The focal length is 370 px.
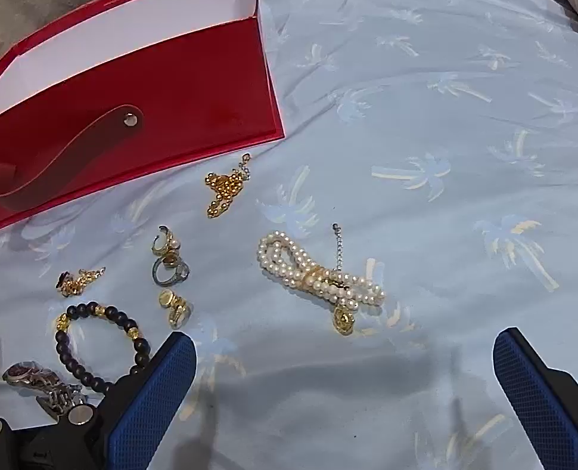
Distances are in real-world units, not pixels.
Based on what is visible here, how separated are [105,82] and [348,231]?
17.8 centimetres

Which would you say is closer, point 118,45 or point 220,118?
point 220,118

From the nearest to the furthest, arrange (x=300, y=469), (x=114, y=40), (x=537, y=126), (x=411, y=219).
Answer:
(x=300, y=469)
(x=411, y=219)
(x=537, y=126)
(x=114, y=40)

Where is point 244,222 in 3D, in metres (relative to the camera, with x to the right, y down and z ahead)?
(-0.027, -0.007, 0.217)

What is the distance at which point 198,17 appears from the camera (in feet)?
1.26

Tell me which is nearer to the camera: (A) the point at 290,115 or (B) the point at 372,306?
(B) the point at 372,306

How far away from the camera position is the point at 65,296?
0.21 metres

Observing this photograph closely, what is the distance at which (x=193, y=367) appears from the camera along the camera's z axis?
11.5 centimetres

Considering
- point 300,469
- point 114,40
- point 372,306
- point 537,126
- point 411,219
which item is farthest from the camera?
point 114,40

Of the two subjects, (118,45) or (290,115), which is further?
(118,45)

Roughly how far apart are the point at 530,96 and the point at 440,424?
0.28m

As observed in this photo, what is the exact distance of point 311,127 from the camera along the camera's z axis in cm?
25.9

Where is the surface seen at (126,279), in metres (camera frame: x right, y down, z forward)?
(-0.098, 0.026, 0.206)

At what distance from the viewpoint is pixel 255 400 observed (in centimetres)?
15.5

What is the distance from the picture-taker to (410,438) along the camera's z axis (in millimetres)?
133

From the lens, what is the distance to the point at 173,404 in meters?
0.10

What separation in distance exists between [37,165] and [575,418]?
0.33 m

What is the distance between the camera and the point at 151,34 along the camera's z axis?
0.39 meters

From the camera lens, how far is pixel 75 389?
165mm

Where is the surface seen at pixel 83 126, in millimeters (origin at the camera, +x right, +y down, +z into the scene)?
(-144, -73, 219)

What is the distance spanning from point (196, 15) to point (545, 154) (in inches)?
15.83

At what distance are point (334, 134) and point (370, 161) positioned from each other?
37mm

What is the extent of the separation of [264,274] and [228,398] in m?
0.07
